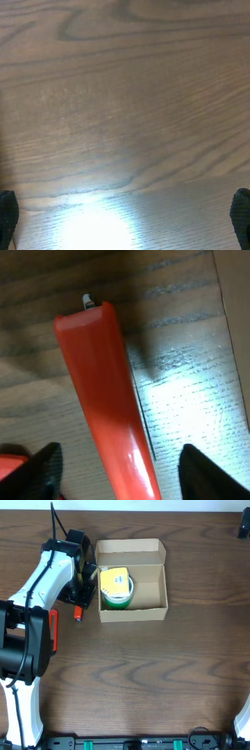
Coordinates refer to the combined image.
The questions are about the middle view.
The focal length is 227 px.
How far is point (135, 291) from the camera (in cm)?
9.8
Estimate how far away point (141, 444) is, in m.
0.091
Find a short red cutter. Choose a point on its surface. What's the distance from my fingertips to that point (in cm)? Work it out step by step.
Where the fingertips would meet: at (117, 455), depth: about 9.5 cm
Short red cutter: at (103, 389), depth: about 8.2 cm
Forward = object depth - fingertip depth = 8.2 - 9.5 = -1.3 cm
Right of the fingertips: about -0.5 cm
Down from the fingertips: about -2.9 cm
Straight-line distance = sqrt(forward^2 + right^2 + down^2) = sqrt((-1.3)^2 + (-0.5)^2 + (-2.9)^2) = 3.2 cm
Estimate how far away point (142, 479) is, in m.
0.096
